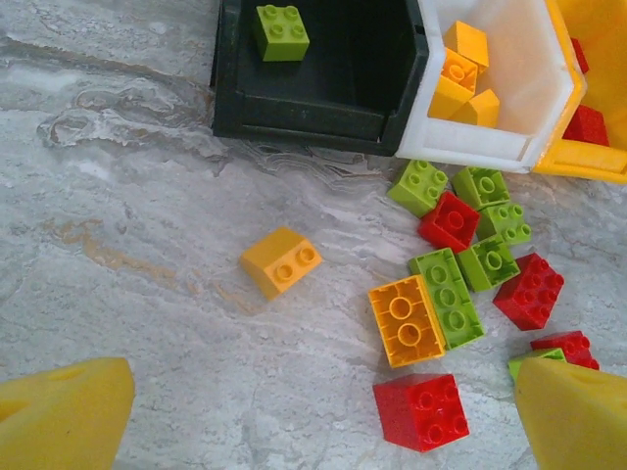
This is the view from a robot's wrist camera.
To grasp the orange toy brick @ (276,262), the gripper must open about 1.5 inches.
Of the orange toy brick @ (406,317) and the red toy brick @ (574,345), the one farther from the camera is the red toy brick.
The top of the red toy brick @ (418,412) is 1.7 inches above the tabletop.
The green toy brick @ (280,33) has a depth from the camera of 10.4 inches.
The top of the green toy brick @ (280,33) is 1.0 inches above the tabletop.
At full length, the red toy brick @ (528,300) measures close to 2.0 inches.
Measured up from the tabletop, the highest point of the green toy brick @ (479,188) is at 0.9 inches.
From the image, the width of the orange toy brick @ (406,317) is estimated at 1.3 inches.
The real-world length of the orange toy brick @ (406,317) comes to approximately 1.9 inches.
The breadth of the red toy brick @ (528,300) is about 1.4 inches.
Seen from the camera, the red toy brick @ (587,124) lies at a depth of 13.3 inches.
